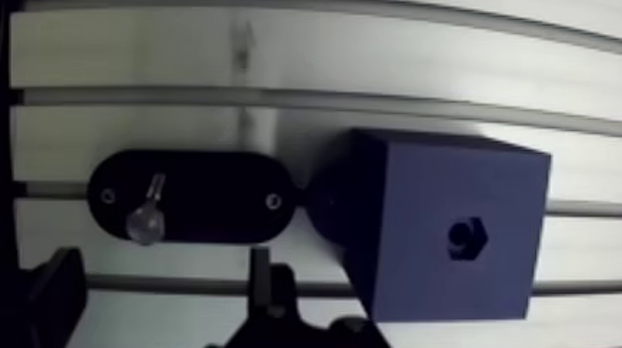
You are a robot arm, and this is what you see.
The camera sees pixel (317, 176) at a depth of 27.3 cm.
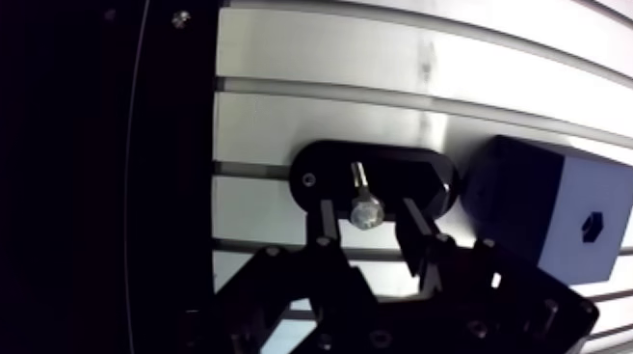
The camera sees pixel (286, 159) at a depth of 21.6 cm.
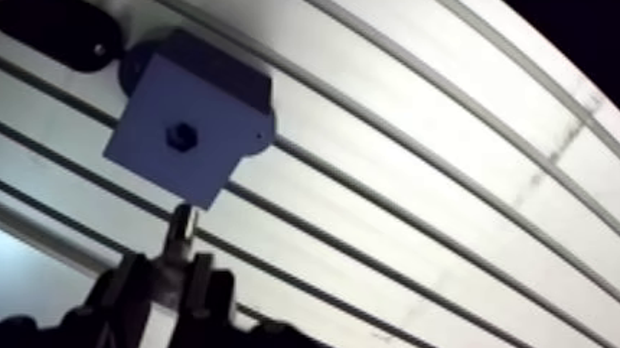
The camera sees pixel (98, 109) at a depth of 38.1 cm.
